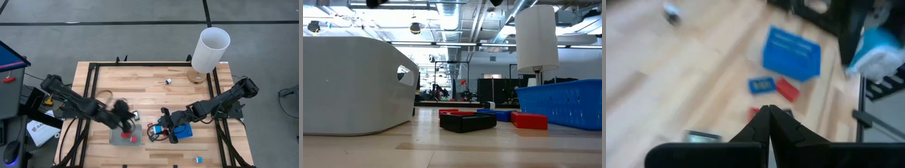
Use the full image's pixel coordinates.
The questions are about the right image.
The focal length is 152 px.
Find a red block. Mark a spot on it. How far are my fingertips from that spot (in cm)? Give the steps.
Where the fingertips would meet: at (770, 111), depth ≈ 11.0 cm
Red block: at (787, 89), depth ≈ 38.6 cm
Forward = object depth − fingertip depth = 38.6 − 11.0 = 27.6 cm
Right of the fingertips ≈ 6.9 cm
Down from the fingertips ≈ -0.8 cm
Straight-line distance = √(forward² + right² + down²) = √(27.6² + 6.9² + (-0.8)²) = 28.5 cm
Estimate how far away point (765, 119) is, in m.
0.08
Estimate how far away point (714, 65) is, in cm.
38.6
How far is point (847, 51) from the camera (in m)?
0.17
